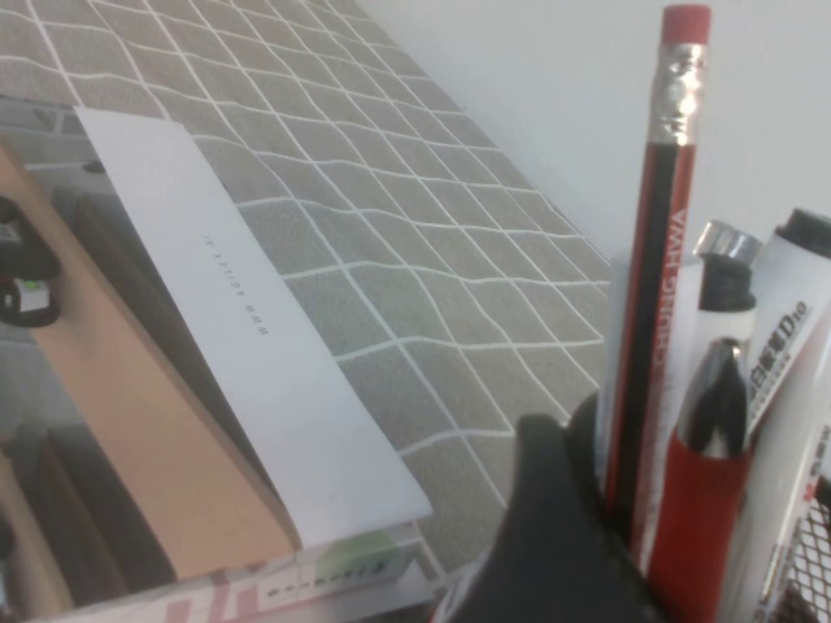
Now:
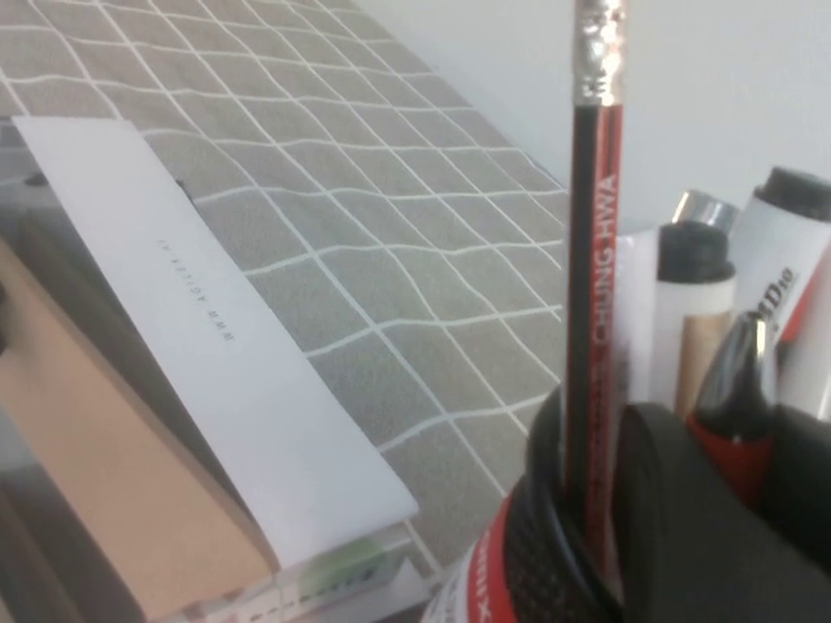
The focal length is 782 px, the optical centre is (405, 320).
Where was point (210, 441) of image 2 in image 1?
[243, 425]
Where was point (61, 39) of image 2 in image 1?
[118, 41]
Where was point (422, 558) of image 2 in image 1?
[428, 561]
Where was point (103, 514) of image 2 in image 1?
[142, 478]
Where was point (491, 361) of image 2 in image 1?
[503, 386]
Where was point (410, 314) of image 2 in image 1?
[430, 333]
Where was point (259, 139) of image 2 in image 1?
[296, 155]
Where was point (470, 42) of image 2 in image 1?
[501, 87]
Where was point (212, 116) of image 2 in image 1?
[254, 129]
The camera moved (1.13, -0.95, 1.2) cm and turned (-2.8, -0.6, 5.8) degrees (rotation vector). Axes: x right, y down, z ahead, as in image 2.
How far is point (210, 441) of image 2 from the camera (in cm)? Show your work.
In image 1: (243, 425)
Lens distortion: small
With the camera's turn undone = (243, 425) rotated by (2.8, 0.6, -5.8) degrees = (262, 401)
Disparity in x = 262 - 210 = 52 px
Pixels from centre = 262 - 405 = -143 px
Depth = (focal length · move right - pixels from centre · move ahead) / disparity = (782 · 1.13 - (-143) · 1.2) / 52 = (883.66 - (-171.6)) / 52 = 1055.26 / 52 = 20.3 cm
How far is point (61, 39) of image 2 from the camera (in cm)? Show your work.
In image 1: (118, 41)
Lens distortion: small
With the camera's turn undone = (118, 41) rotated by (2.8, 0.6, -5.8) degrees = (93, 29)
Disparity in x = 93 - 61 = 32 px
Pixels from centre = 93 - 405 = -312 px
Depth = (focal length · move right - pixels from centre · move ahead) / disparity = (782 · 1.13 - (-312) · 1.2) / 32 = (883.66 - (-374.4)) / 32 = 1258.06 / 32 = 39.3 cm
